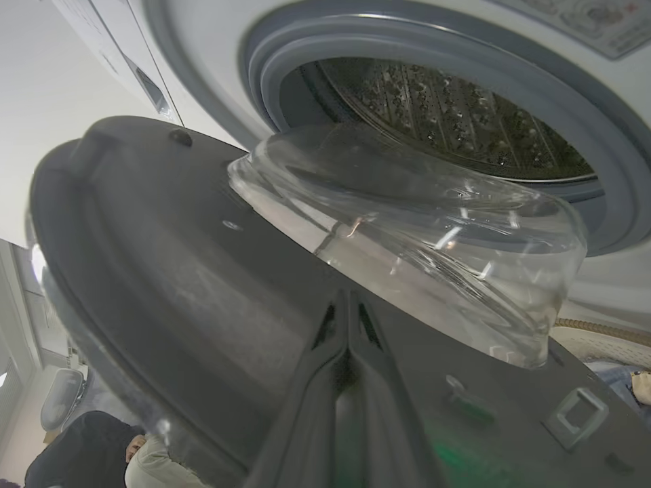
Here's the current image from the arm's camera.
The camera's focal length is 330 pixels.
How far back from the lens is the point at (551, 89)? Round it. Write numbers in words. five inches
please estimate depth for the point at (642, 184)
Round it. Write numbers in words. six inches
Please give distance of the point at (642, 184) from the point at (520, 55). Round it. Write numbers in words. four inches
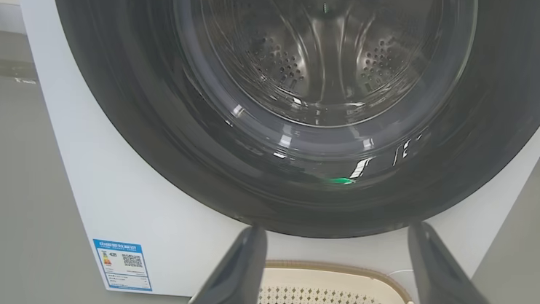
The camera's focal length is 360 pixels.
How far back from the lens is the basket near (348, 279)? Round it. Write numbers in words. twenty-one inches
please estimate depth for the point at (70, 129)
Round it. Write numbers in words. eighteen inches
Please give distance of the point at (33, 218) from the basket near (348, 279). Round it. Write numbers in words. twenty-five inches
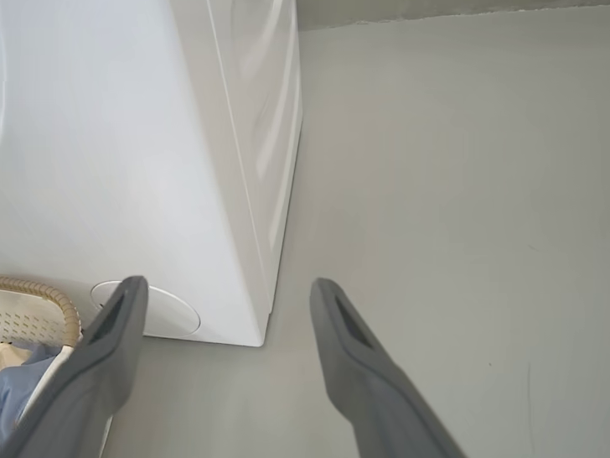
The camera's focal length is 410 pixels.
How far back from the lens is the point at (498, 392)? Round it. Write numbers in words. fifteen inches
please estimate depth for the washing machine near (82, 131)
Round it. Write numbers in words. eight inches
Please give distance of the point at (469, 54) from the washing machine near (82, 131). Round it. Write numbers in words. twenty-nine inches
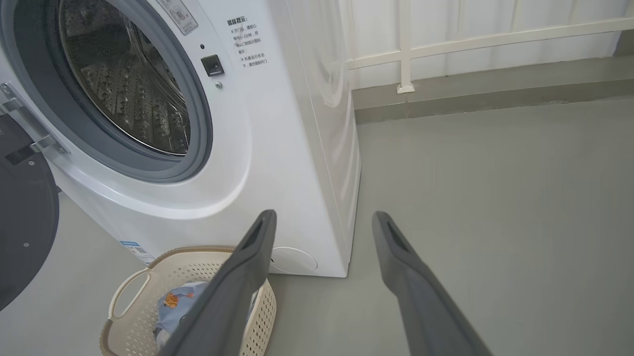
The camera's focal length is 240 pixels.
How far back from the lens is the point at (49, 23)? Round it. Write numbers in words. thirteen inches
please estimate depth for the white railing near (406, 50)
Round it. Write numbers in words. thirty-seven inches
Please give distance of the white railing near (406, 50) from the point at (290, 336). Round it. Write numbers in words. forty inches
